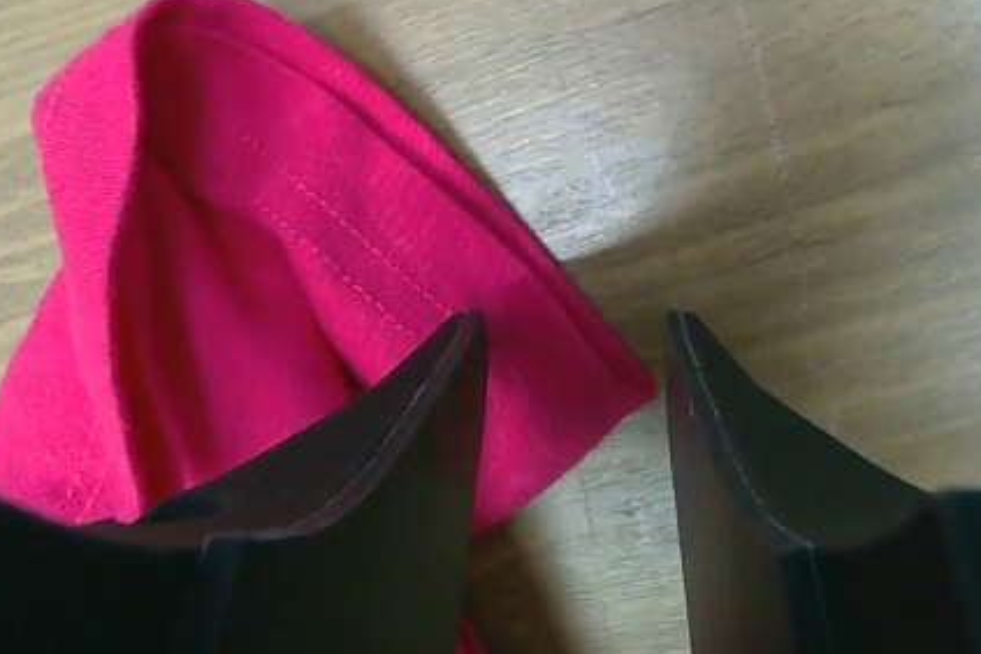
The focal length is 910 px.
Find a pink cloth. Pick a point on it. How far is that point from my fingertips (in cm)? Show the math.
Where the fingertips would meet: at (571, 336), depth ≈ 14.9 cm
Pink cloth: at (270, 233), depth ≈ 15.1 cm
Ahead = object depth - fingertip depth = 15.1 - 14.9 = 0.2 cm
Right of the fingertips ≈ -5.0 cm
Down from the fingertips ≈ -1.7 cm
Distance = √(ahead² + right² + down²) = √(0.2² + (-5.0)² + (-1.7)²) = 5.3 cm
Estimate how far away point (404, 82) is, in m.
0.16
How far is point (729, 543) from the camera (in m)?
0.07
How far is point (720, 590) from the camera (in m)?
0.08
